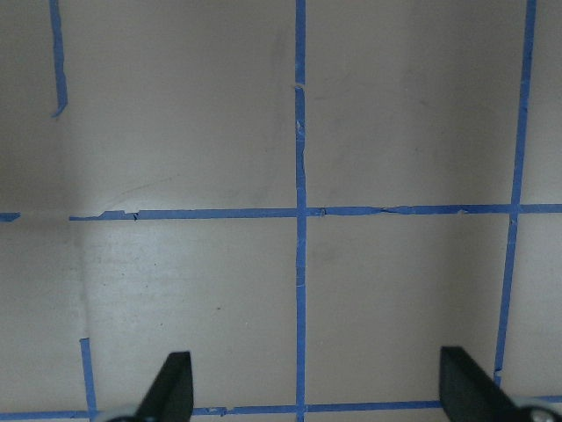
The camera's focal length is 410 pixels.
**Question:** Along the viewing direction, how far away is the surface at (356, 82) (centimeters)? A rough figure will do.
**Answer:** 42 centimeters.

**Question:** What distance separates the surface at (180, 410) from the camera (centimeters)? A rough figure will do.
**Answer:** 13 centimeters.

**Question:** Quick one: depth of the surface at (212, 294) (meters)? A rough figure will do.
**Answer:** 0.46 meters.

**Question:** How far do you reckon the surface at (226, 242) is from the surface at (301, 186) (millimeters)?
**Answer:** 102 millimeters.

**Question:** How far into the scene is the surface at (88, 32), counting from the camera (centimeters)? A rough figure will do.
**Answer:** 40 centimeters.

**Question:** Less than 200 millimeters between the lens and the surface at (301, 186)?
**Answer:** No.

